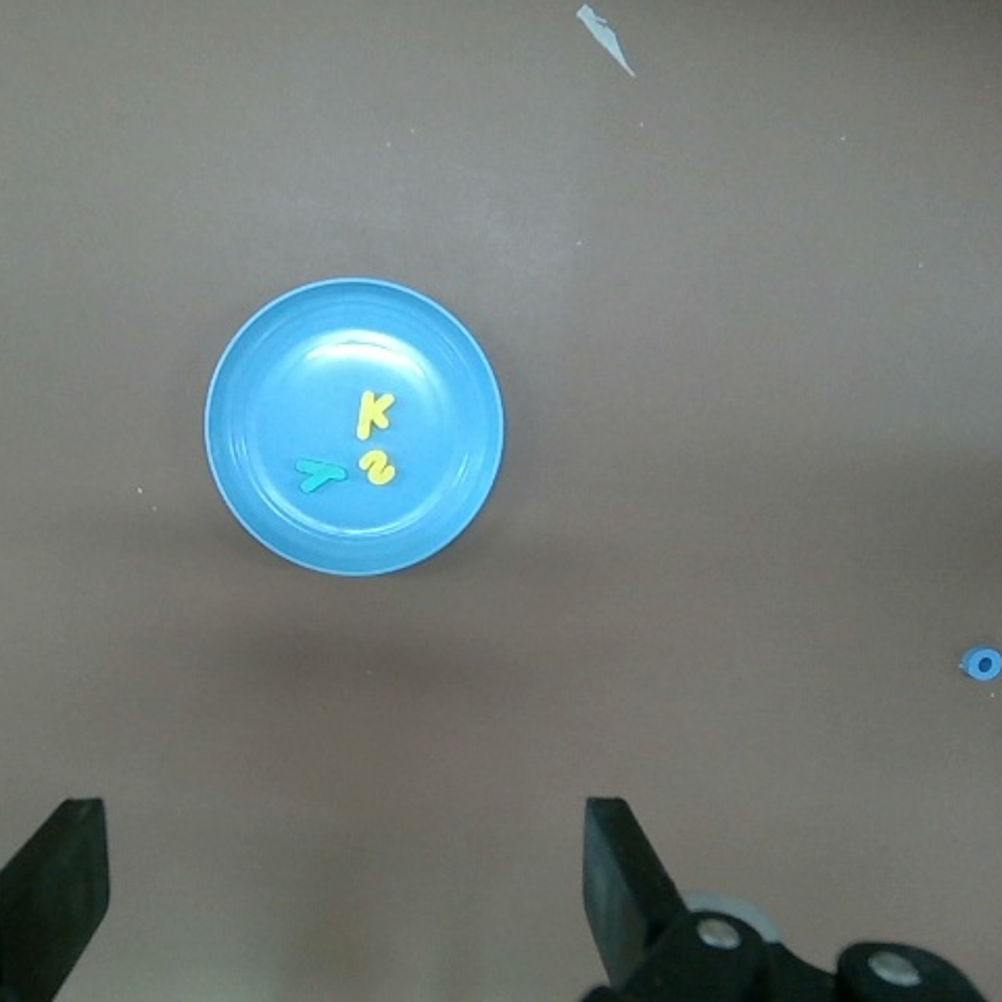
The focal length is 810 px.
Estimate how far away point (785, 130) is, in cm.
53.2
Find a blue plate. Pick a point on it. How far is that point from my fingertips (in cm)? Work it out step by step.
Where the fingertips would meet: at (348, 816), depth ≈ 16.4 cm
Blue plate: at (353, 397), depth ≈ 55.3 cm
Ahead = object depth - fingertip depth = 55.3 - 16.4 = 38.9 cm
Right of the fingertips ≈ -2.0 cm
Down from the fingertips ≈ -13.9 cm
Straight-line distance = √(ahead² + right² + down²) = √(38.9² + (-2.0)² + (-13.9)²) = 41.4 cm
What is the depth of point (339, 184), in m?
0.535
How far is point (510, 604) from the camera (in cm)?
58.5
